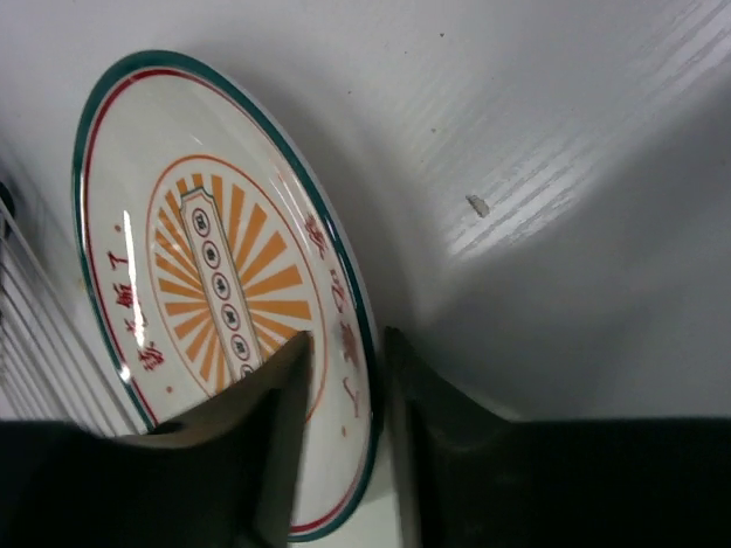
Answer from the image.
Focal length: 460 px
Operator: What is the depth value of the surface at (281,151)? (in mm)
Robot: 137 millimetres
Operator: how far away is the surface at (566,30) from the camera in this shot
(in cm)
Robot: 9.3 centimetres
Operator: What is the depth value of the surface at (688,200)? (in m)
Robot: 0.089 metres
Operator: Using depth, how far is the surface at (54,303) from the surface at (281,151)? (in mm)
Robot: 301 millimetres
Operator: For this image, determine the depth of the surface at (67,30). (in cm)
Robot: 22.0 centimetres
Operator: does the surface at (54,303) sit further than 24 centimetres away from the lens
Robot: Yes
